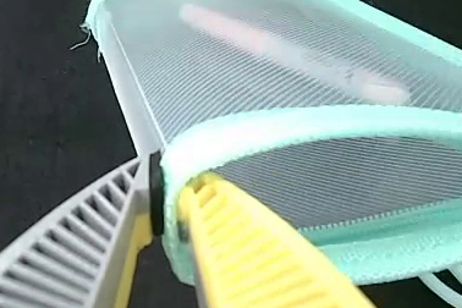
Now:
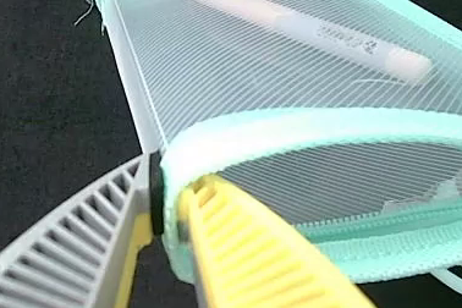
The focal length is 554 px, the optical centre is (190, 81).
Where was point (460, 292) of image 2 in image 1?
[453, 305]
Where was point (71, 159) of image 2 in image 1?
[72, 175]
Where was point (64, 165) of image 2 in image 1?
[64, 181]
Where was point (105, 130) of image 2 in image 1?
[105, 146]
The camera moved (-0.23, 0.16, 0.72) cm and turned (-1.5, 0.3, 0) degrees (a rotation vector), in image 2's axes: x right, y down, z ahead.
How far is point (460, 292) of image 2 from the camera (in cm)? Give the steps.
In image 1: (453, 305)
Lens distortion: small
Corrected for the turn = (453, 305) rotated by (1.5, -0.3, 0) degrees = (447, 288)
Disparity in x = 447 - 460 = -13 px
Pixels from centre = 447 - 190 = 257 px
Depth = (focal length · move right - pixels from centre · move ahead) / disparity = (554 · (-0.23) - 257 · 0.72) / (-13) = (-127.42 - 185.04) / (-13) = -312.46 / (-13) = 24.0 cm
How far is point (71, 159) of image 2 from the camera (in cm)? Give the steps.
In image 1: (72, 175)
Lens distortion: small
Corrected for the turn = (72, 175) rotated by (1.5, -0.3, 0) degrees = (69, 160)
Disparity in x = 69 - 71 = -2 px, too small to triangulate
Estimated depth ≈ 26.3 cm
